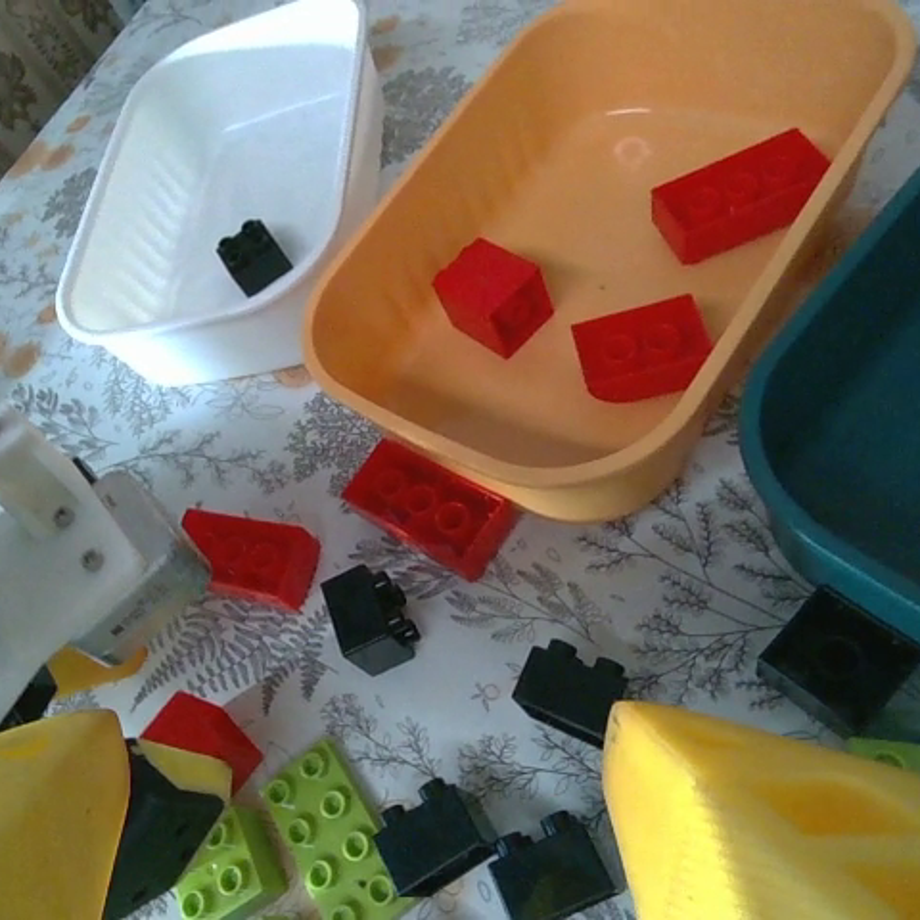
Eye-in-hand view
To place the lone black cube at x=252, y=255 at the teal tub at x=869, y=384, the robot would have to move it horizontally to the right in the image.
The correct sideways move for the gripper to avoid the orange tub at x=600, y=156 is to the left.
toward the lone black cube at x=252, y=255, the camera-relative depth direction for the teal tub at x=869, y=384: farther
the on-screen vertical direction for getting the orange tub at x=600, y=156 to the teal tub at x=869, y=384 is down
